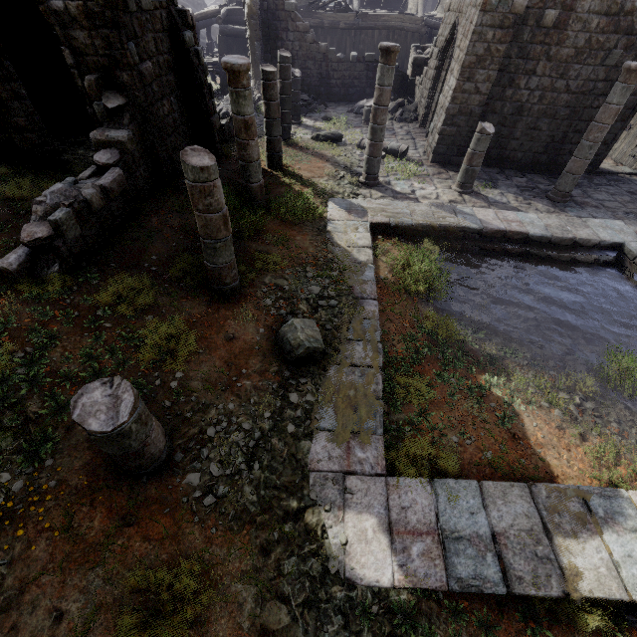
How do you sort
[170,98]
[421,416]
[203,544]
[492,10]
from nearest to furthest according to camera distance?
[203,544], [421,416], [170,98], [492,10]

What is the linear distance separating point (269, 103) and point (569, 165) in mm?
10265

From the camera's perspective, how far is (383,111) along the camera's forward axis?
32.7ft

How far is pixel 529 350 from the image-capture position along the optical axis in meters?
6.99

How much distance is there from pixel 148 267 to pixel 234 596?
18.4ft

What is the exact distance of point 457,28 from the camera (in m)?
12.8

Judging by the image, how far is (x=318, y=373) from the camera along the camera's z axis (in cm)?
573

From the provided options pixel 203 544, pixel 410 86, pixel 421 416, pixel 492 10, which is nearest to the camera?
pixel 203 544

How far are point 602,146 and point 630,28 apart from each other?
380cm

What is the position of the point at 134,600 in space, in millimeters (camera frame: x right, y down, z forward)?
(-1937, 2976, 3359)

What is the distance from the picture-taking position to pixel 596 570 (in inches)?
152

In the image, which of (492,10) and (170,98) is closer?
(170,98)

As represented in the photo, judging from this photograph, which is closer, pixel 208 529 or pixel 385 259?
pixel 208 529

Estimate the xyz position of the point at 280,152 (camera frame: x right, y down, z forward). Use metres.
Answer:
(-1.34, -5.78, 11.10)

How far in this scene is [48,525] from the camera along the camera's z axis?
11.5 ft

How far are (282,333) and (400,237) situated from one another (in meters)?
5.64

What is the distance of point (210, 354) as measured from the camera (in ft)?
17.9

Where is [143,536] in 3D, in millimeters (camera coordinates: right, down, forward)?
(-2032, 2541, 3705)

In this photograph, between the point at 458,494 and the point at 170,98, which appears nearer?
the point at 458,494

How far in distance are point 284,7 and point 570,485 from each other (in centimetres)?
2396

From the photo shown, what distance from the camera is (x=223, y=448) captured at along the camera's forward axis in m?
4.42

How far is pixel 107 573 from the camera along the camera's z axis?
3.44 meters

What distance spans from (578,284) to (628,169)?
31.4 ft
